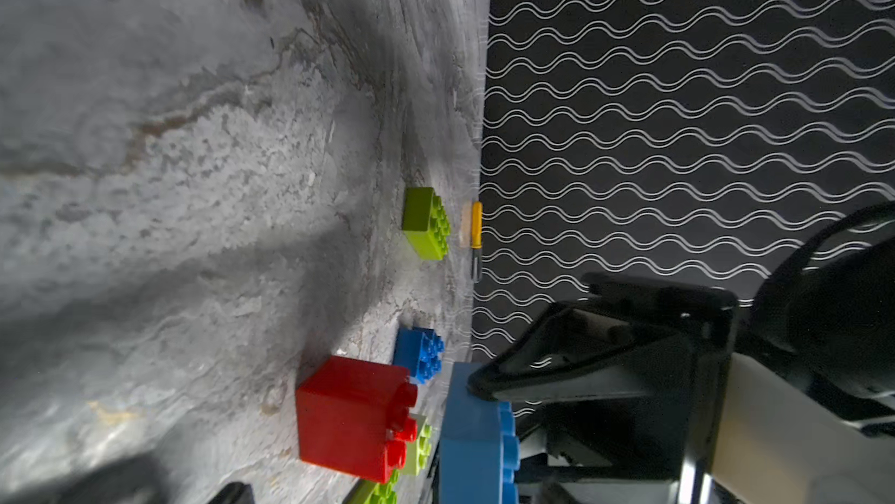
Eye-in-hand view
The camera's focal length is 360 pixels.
To grab the light blue brick @ (471, 458), do I steer left or right?

Right.

Is the red brick @ (348, 417) positioned to the left or right of the gripper in this frame?

Left.

Suppose you drive the end effector forward by 4 cm. Would you still come up short of the light blue brick @ (471, 458)?

No.

